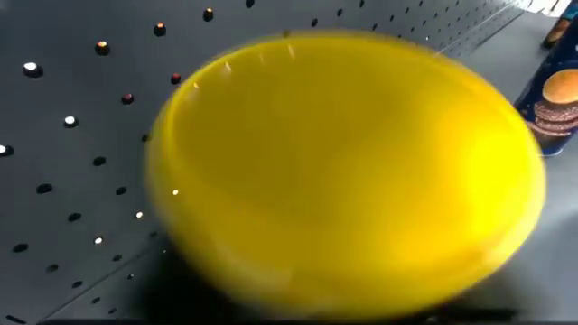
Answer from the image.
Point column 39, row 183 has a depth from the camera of 148 mm.
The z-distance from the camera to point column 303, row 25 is 208 mm.
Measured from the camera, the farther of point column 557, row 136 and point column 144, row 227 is point column 557, row 136.
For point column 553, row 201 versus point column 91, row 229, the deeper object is point column 553, row 201.
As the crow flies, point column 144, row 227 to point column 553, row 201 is 369 mm.
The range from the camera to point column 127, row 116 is 159 mm.
